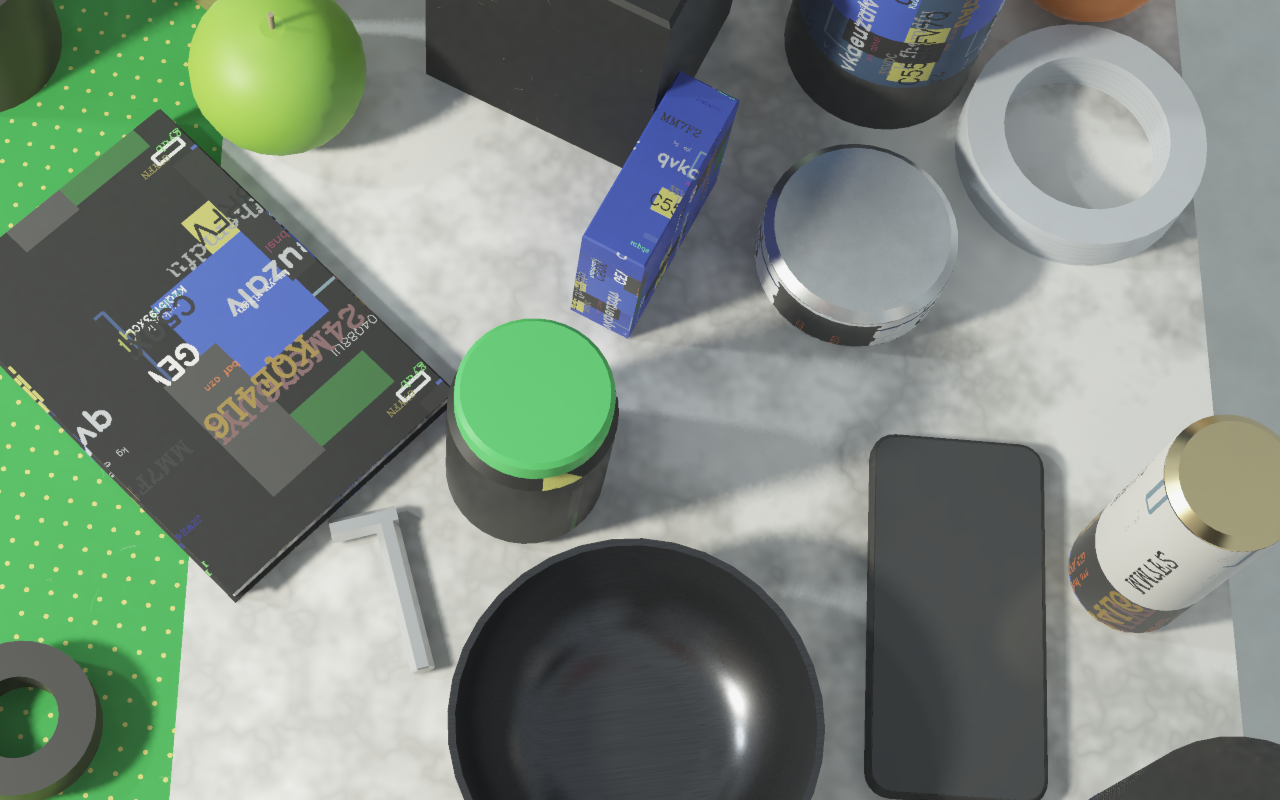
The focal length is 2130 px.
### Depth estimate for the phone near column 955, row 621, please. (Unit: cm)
88.5

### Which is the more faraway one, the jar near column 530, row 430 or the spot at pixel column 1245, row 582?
spot at pixel column 1245, row 582

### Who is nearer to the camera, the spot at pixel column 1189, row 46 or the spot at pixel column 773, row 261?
spot at pixel column 773, row 261

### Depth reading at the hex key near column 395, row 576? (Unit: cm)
86.9

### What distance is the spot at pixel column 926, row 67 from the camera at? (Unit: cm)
91.8

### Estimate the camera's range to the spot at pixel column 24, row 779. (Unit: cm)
81.8

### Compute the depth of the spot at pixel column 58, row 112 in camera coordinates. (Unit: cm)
93.6

